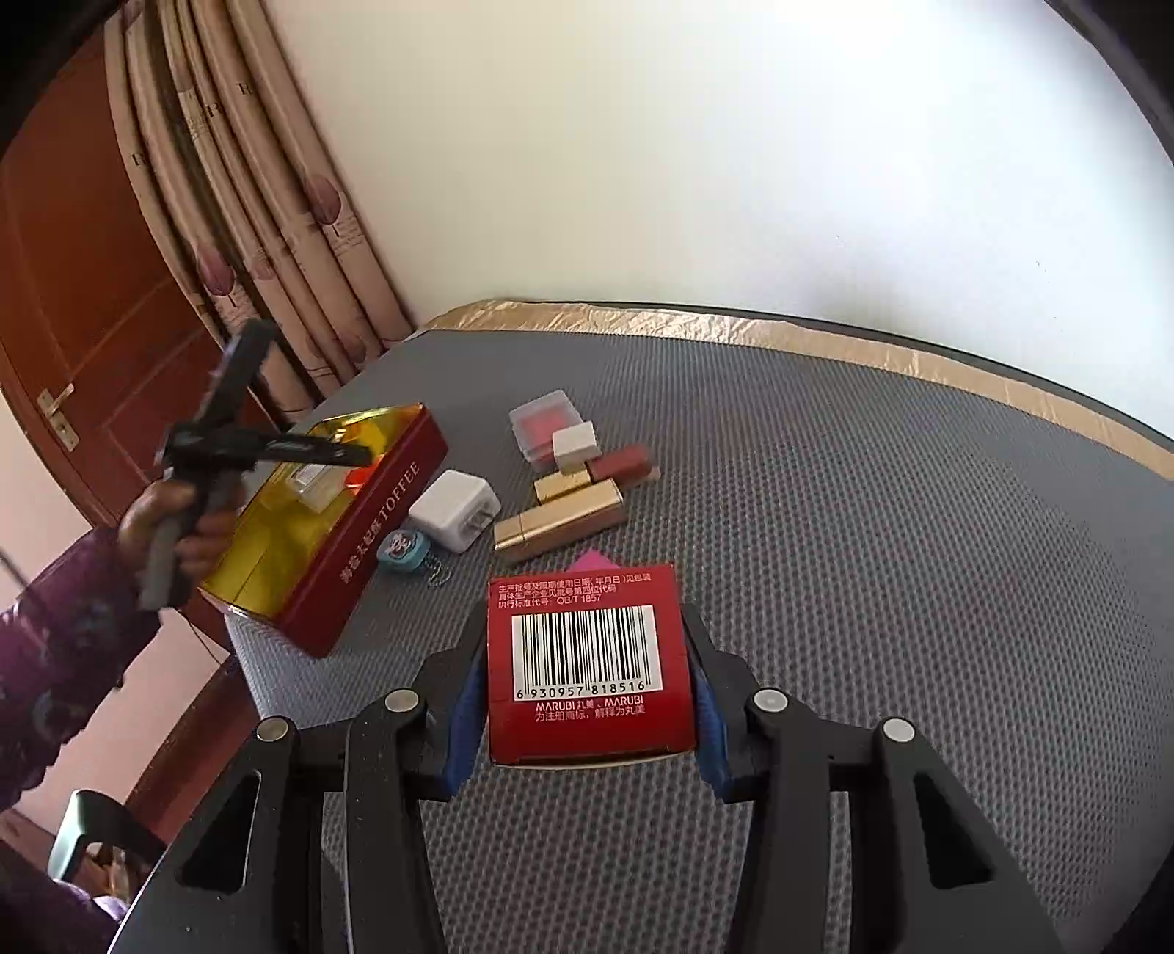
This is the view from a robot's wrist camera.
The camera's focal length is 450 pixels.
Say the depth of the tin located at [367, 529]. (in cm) about 32.0 centimetres
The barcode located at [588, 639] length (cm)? about 3.1 centimetres
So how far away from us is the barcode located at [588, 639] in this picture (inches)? about 3.6 inches
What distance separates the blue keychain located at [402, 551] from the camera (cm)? about 30.5 centimetres
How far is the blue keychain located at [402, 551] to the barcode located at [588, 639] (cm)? about 25.0 centimetres
